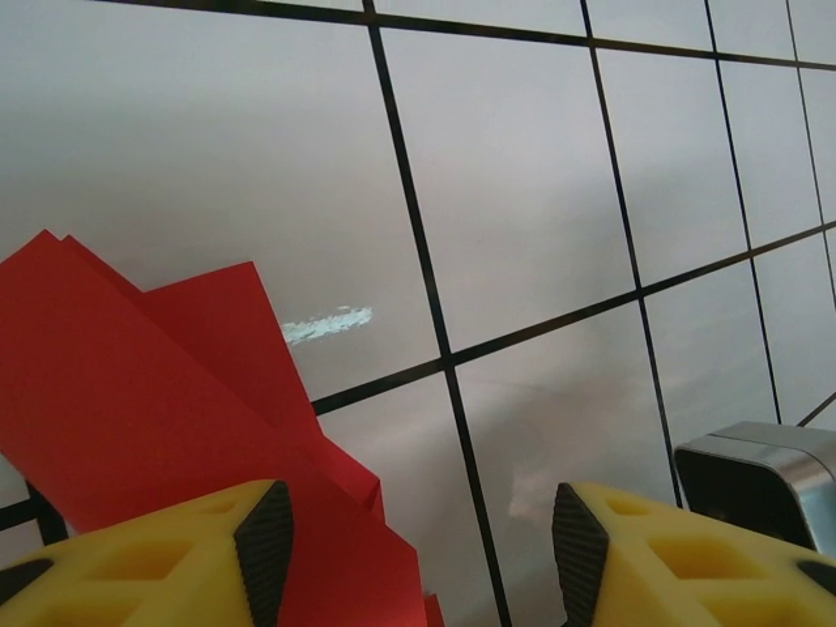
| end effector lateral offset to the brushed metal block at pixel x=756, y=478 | Right: 0.078 m |
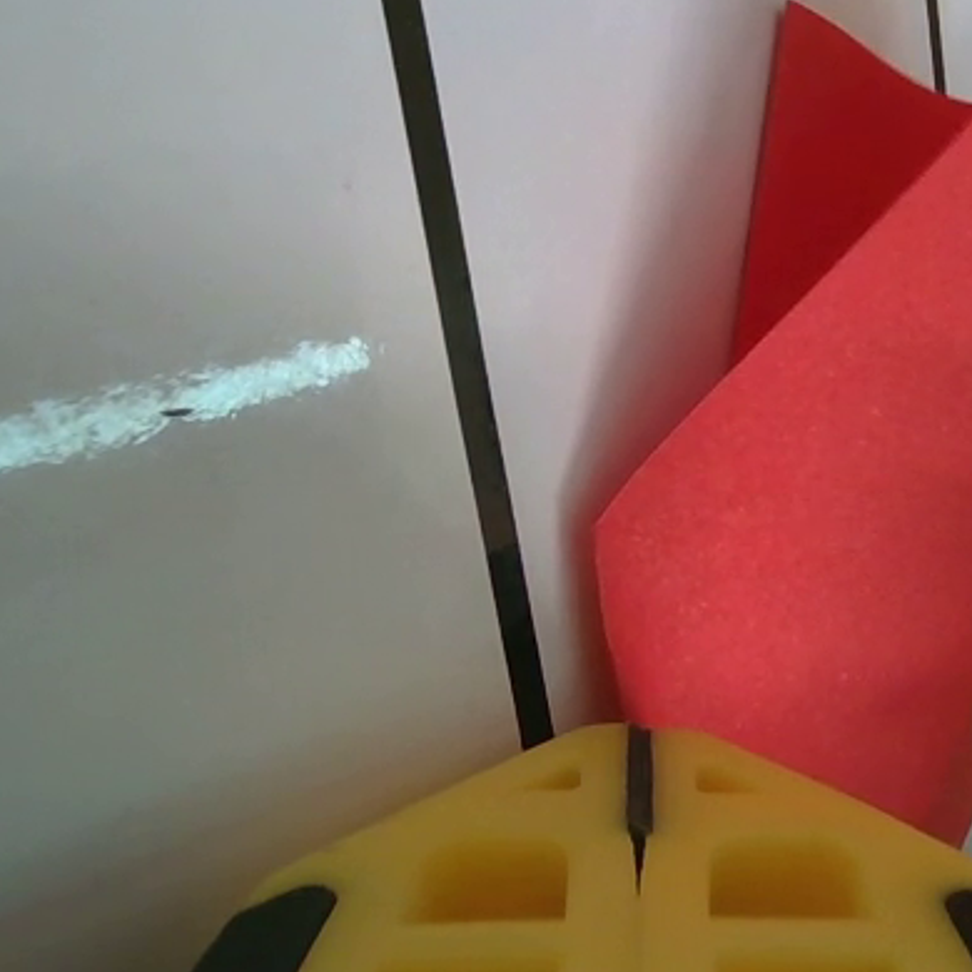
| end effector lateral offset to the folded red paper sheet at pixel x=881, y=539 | Right: 0.026 m |
